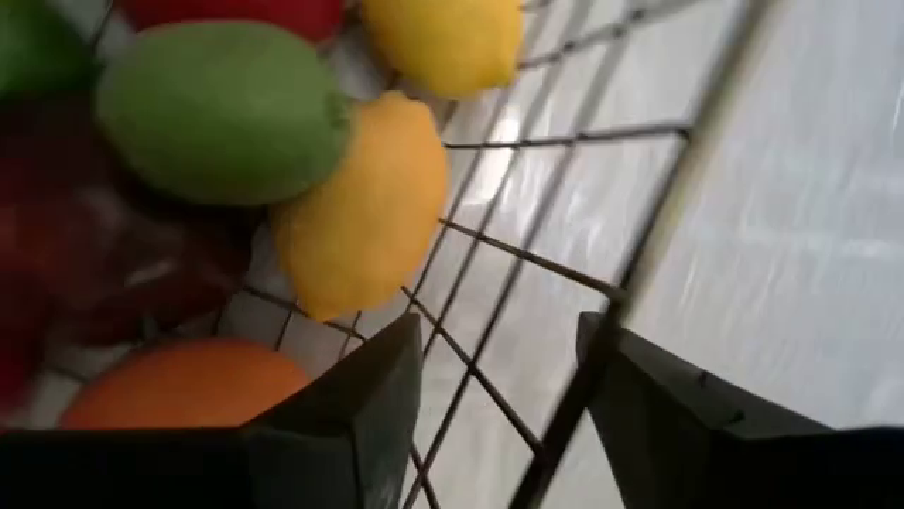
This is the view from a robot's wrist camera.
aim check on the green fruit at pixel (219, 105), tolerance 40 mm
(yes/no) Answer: No.
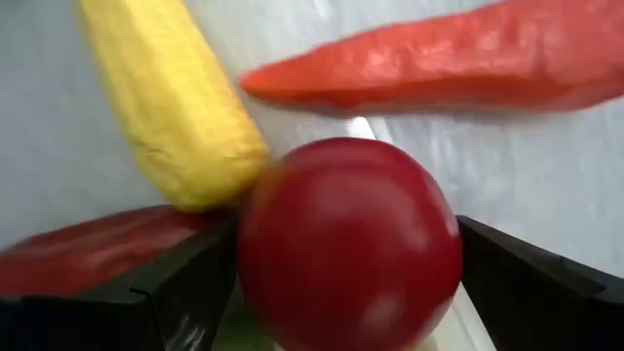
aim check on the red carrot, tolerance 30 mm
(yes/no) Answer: No.
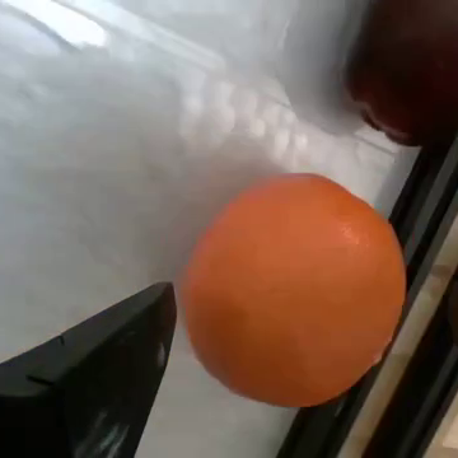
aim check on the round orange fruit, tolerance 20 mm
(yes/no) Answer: Yes.
